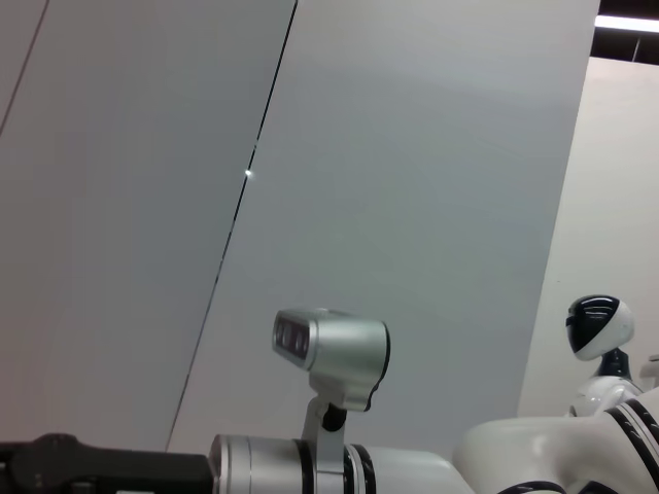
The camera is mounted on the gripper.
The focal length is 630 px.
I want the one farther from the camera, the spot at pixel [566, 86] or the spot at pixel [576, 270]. The spot at pixel [576, 270] is further.
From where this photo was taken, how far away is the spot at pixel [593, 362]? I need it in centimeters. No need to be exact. The camera is 246 centimeters from the spot at pixel [593, 362].
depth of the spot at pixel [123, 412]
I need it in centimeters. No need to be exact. Maybe 69 centimeters.
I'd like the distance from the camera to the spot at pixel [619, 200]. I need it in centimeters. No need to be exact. That's 270 centimeters.
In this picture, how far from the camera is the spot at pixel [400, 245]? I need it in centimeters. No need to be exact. Estimated at 80 centimeters.
